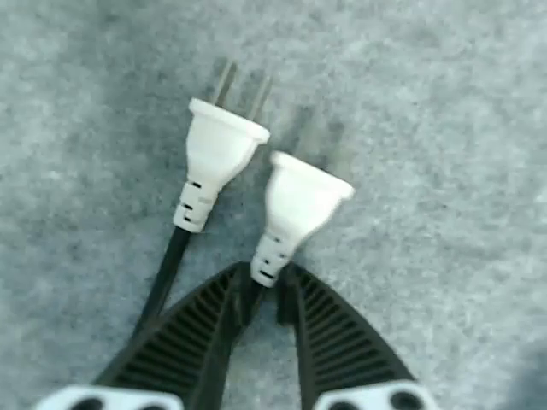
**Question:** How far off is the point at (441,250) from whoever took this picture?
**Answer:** I'd estimate 12.2 centimetres.

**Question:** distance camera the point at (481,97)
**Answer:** Roughly 11.5 centimetres.

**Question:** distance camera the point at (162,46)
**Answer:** Approximately 12.8 centimetres.

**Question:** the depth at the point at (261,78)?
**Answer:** I'd estimate 12.5 centimetres.

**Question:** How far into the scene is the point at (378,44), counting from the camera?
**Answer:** Roughly 11.8 centimetres.

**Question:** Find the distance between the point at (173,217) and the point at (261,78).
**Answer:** My estimate is 5.6 centimetres.

